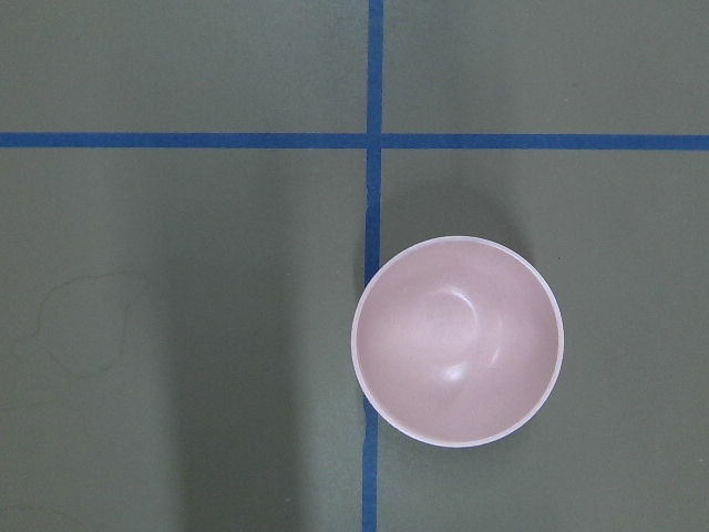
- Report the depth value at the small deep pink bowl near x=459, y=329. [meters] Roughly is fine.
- 0.35 meters
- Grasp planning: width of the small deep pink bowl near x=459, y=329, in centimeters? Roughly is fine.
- 13 centimeters
